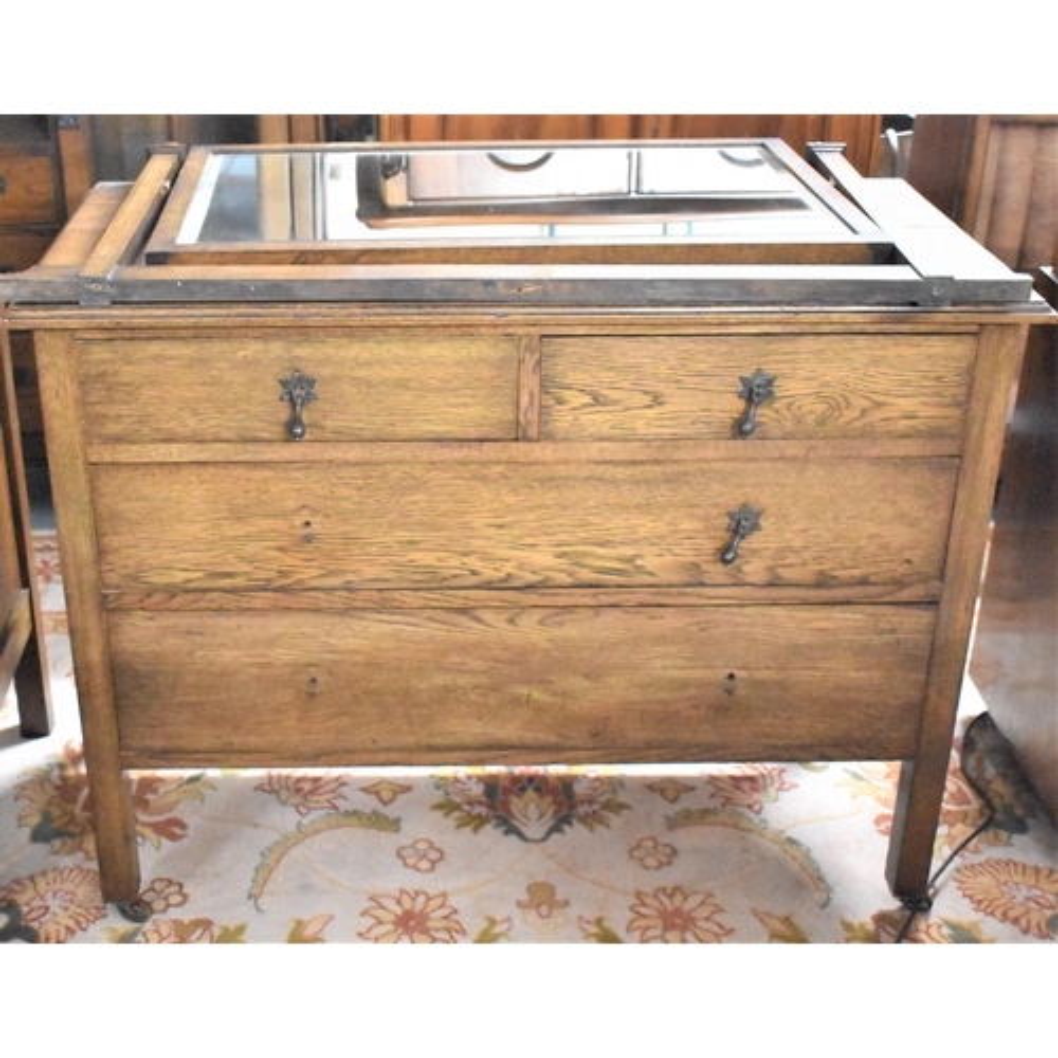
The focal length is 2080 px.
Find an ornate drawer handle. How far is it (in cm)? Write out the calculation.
Position in the image: (297, 398)
Edge pixels: (297, 439), (299, 371)
Size in pixels = √((299 - 297)² + (439 - 371)²) = 68 px
True size ≈ 7.2 cm
Distance from the camera = focal length × true size / size in pixels = 2080 × 7.2 / 68 = 220.2 cm
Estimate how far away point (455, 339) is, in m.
2.20
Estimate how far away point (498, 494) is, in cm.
228.5
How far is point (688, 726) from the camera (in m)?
2.44
